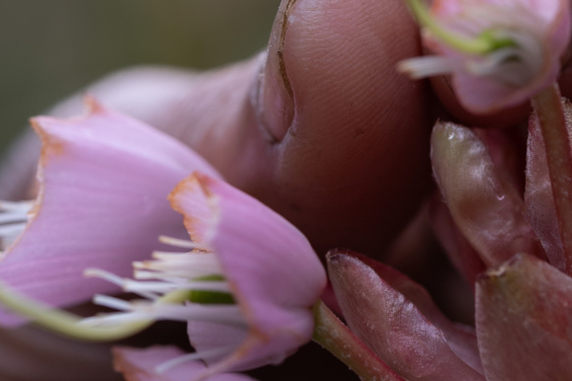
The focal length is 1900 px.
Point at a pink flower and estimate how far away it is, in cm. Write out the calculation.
Position in the image: (176, 283)
Edge pixels: (38, 202), (313, 304)
Span in pixels = sqrt((313 - 38)^2 + (304 - 202)^2) = 293 px
True span ≈ 2.5 cm
Distance from the camera = focal length * true span / span in pixels = 1900 * 2.5 / 293 = 16.2 cm
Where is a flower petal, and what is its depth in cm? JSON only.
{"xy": [89, 208], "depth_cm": 16.6}
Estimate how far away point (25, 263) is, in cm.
16.5
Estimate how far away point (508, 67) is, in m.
0.15
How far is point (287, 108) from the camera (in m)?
0.19
